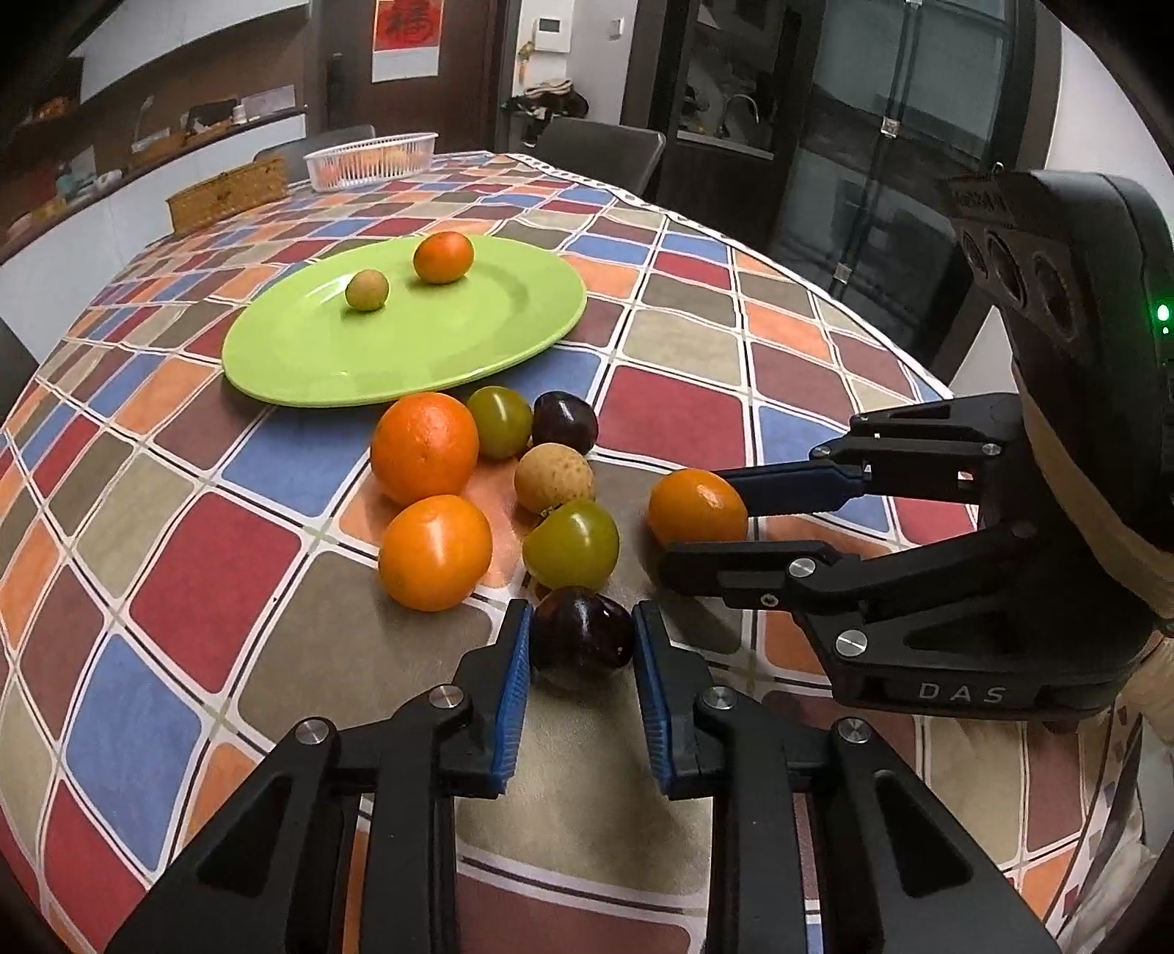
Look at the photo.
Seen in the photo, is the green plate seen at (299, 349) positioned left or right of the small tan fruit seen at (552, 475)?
left
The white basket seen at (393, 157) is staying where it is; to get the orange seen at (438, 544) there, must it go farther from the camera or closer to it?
farther
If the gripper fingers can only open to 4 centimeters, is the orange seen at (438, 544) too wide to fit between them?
no
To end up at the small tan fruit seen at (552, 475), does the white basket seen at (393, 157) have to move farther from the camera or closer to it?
closer
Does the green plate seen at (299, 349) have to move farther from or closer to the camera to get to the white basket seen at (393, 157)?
farther
